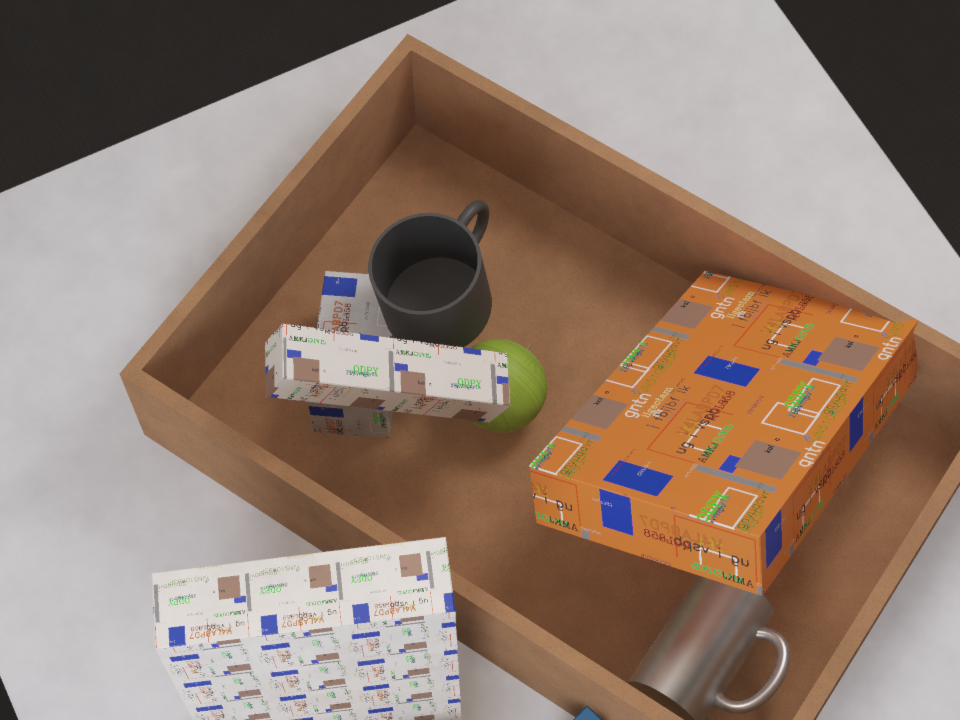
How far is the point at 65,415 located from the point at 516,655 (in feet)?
1.495

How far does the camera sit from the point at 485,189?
67.87 inches

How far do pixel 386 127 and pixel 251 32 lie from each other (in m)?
1.142

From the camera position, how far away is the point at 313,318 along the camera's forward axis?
5.468ft

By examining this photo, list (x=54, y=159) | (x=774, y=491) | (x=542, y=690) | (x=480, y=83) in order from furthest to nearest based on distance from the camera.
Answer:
(x=54, y=159)
(x=480, y=83)
(x=542, y=690)
(x=774, y=491)

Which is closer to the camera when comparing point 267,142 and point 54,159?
point 267,142

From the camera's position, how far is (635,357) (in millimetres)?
1531

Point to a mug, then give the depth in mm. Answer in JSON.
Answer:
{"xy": [433, 277], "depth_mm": 1592}

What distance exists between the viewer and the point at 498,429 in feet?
5.179

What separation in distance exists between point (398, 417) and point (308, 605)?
0.396 m

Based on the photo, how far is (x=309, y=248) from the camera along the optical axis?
1689mm

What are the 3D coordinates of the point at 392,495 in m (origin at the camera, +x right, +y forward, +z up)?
(-0.074, 1.592, -0.114)

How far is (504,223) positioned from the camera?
1.708 metres

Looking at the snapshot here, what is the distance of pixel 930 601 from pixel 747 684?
0.170m

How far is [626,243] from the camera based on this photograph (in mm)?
1694

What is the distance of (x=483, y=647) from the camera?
1509 millimetres

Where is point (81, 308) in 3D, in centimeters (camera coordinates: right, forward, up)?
(-35.3, 167.6, 4.6)

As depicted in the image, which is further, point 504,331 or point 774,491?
point 504,331
